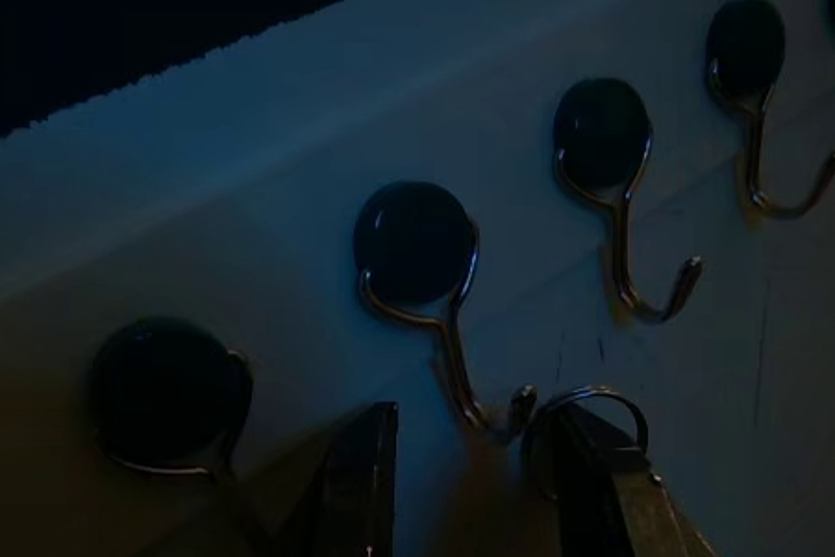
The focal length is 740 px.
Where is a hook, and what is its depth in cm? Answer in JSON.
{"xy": [415, 241], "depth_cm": 10.8}
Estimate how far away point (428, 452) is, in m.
0.117
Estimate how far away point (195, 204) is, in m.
0.096
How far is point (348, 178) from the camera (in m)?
0.106
